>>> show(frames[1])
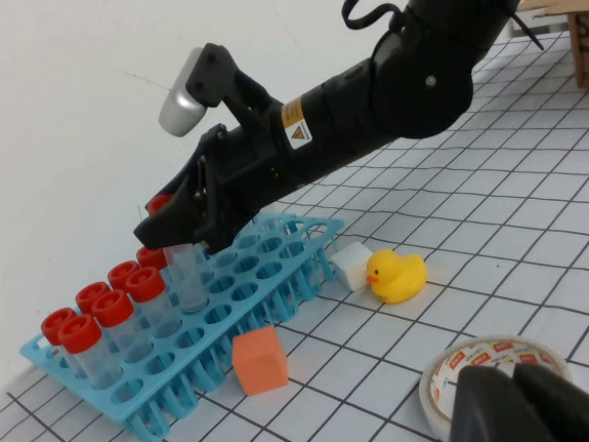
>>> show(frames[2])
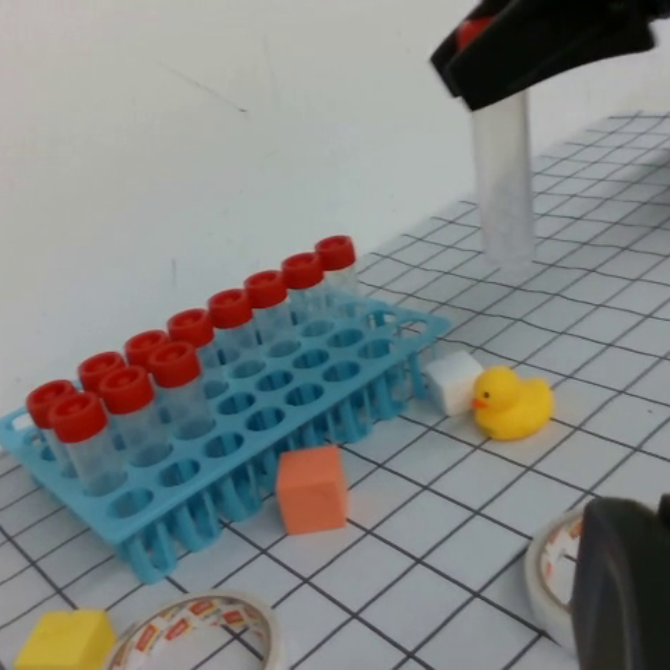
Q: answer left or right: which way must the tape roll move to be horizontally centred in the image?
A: right
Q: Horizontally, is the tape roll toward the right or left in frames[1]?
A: right
